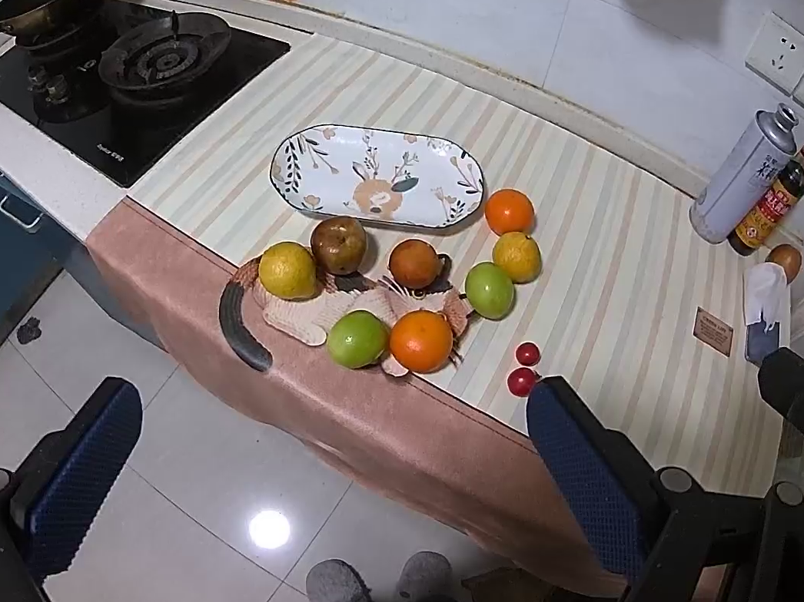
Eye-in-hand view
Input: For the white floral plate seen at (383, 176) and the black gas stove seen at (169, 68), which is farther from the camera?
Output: black gas stove
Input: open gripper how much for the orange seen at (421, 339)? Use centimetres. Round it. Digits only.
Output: 7
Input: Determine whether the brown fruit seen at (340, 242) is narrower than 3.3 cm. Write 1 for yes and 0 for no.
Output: 0
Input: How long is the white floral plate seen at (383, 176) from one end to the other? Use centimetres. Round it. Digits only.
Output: 28
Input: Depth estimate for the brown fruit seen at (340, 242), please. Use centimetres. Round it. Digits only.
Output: 51
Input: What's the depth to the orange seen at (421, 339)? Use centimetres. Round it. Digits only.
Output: 46
